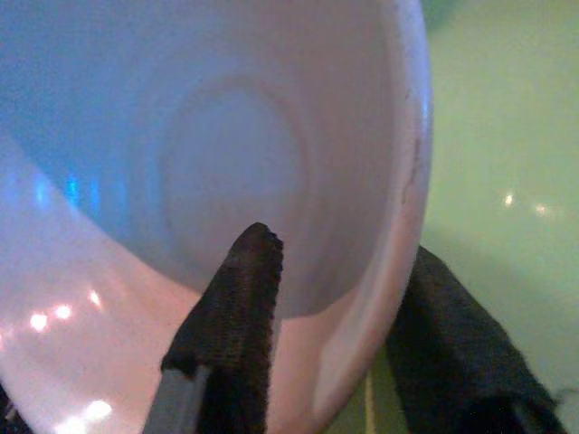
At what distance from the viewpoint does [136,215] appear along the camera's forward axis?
0.489 feet

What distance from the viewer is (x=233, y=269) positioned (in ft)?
0.249

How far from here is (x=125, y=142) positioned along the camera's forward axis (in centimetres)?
14.1

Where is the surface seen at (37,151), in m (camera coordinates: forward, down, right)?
(0.144, -0.029, -0.102)

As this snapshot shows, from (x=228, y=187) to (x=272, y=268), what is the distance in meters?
0.053

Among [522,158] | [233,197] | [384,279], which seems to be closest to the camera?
[384,279]

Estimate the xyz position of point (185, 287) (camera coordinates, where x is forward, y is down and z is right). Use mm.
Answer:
(141, 25, -42)

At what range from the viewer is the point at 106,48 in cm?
12.7

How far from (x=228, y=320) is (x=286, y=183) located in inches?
2.25

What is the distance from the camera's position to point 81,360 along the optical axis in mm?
136

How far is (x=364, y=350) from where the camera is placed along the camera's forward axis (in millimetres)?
60

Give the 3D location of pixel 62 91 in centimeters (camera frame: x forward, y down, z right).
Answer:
(13.5, -5.0, -8.6)

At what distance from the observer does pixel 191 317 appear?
0.067 meters

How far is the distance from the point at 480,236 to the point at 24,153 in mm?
166

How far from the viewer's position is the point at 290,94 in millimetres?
106

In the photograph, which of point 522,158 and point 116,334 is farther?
point 116,334

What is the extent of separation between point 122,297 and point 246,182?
72 mm

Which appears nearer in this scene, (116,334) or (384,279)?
(384,279)

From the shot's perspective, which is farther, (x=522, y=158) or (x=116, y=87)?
(x=116, y=87)

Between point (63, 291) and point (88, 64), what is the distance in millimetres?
87

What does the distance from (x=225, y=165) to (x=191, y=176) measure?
17 millimetres

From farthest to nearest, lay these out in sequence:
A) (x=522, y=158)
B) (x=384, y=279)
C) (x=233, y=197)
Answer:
(x=233, y=197) > (x=522, y=158) > (x=384, y=279)

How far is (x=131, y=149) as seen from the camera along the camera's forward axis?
0.142 metres
